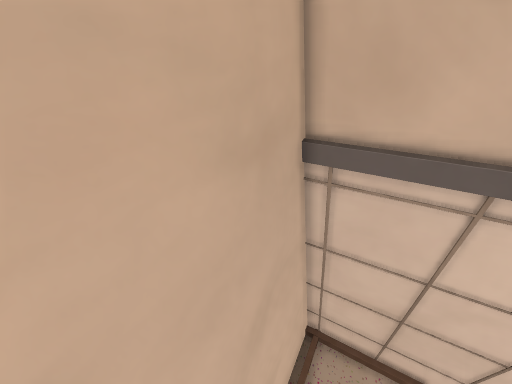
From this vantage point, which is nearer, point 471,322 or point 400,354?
point 471,322

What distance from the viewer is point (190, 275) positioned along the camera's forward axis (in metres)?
0.310

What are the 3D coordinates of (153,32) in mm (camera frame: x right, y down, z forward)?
(-82, -128, 192)

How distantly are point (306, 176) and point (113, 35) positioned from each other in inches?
21.17

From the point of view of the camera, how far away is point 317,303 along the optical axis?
45.20 inches

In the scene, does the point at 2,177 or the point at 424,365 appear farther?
the point at 424,365

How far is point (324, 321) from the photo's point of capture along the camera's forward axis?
125.3 centimetres

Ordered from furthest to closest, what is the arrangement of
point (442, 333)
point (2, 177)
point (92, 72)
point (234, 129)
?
point (442, 333), point (234, 129), point (92, 72), point (2, 177)

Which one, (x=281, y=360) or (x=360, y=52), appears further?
(x=281, y=360)

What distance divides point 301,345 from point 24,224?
5.177ft

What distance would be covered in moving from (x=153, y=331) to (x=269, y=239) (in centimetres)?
30.0

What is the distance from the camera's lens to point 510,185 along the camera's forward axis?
411 mm

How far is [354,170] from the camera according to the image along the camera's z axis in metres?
0.544

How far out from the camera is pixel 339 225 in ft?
2.328

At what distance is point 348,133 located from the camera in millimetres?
520

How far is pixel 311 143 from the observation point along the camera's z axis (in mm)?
553

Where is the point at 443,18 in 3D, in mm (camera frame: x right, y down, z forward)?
(266, -246, 338)

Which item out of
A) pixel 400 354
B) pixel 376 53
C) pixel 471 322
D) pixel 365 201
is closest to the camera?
pixel 376 53

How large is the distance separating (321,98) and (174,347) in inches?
19.84

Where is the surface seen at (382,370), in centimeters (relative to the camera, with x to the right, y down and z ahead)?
(63.7, 89.9, 120.3)

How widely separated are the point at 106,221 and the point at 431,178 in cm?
54.5

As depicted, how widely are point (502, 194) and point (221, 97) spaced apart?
1.693 ft

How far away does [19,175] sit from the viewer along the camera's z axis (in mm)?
142
